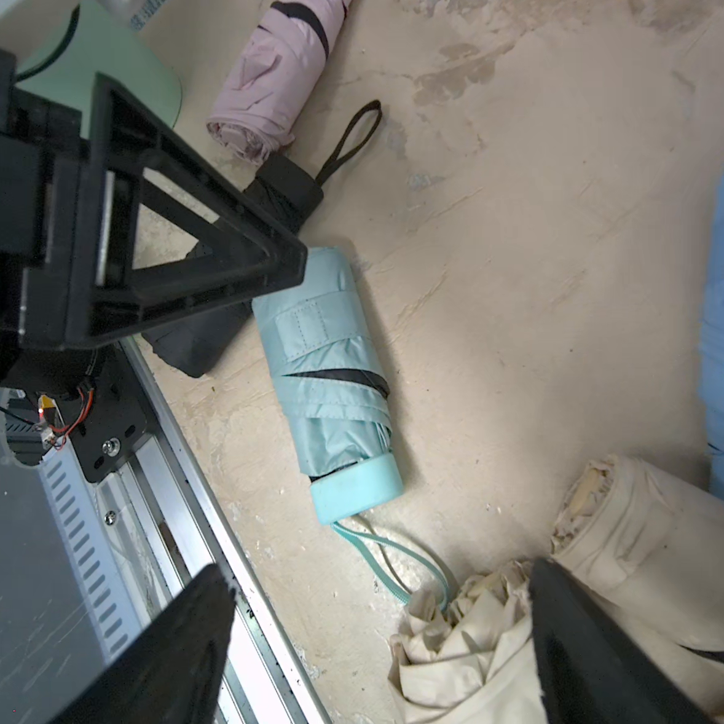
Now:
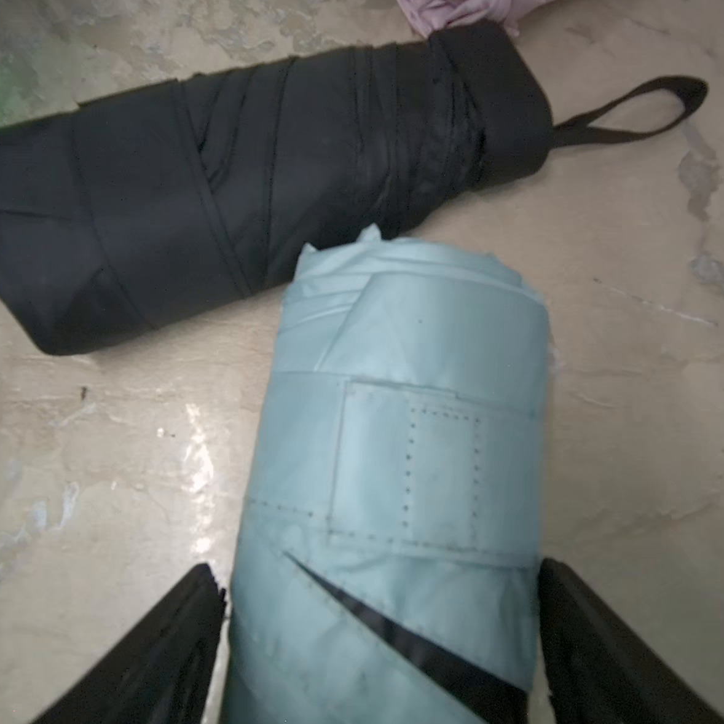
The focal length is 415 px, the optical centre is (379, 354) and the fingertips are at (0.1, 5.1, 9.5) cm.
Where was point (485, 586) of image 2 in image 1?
[338, 347]
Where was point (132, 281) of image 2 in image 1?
[205, 336]
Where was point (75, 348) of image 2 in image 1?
[202, 370]
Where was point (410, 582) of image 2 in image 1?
[316, 358]
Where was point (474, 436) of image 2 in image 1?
[316, 308]
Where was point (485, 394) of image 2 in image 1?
[317, 293]
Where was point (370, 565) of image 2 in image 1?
[303, 361]
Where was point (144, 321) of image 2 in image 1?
[217, 347]
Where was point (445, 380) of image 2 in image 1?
[301, 297]
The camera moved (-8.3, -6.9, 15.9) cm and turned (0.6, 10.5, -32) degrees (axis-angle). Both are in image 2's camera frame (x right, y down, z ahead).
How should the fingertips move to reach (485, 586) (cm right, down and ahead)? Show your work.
In image 1: (338, 347)
Lens distortion: small
With the camera's turn undone = (338, 347) rotated by (-0.6, -10.5, 32) degrees = (272, 308)
Disparity in y = 308 - 586 = -278 px
Pixels from centre = 308 - 354 = -46 px
Depth = (focal length * move down - pixels from centre * move ahead) / disparity = (415 * (-6.9) - (-46) * 15.9) / (-278) = (-2863.5 - (-731.4)) / (-278) = -2132.1 / (-278) = 7.7 cm
Right of the camera: about 2.0 cm
Down from the camera: about 4.0 cm
Offset = (right, down, depth) - fingertips = (2.0, 4.0, 7.7) - (0.1, 5.1, 9.5) = (1.9, -1.1, -1.8) cm
Is that point where the fingertips would close? maybe
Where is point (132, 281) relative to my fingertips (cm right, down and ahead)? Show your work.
In image 1: (205, 336)
Lens distortion: small
With the camera's turn undone = (205, 336) rotated by (-0.6, -10.5, 32) degrees = (151, 219)
Disparity in y = 219 - 281 = -62 px
Pixels from centre = 219 - 354 = -135 px
Depth = (focal length * move down - pixels from centre * move ahead) / disparity = (415 * (-6.9) - (-135) * 15.9) / (-62) = (-2863.5 - (-2146.5)) / (-62) = -717 / (-62) = 11.6 cm
Right of the camera = (x - centre x) * depth / focal length = (132 - 379) * 11.6 / 415 = -6.9 cm
Down from the camera = (y - centre y) * depth / focal length = (281 - 354) * 11.6 / 415 = -2.0 cm
Offset = (right, down, depth) - fingertips = (-6.9, -2.0, 11.6) - (0.1, 5.1, 9.5) = (-7.0, -7.1, 2.1) cm
Is that point where the fingertips would close? no
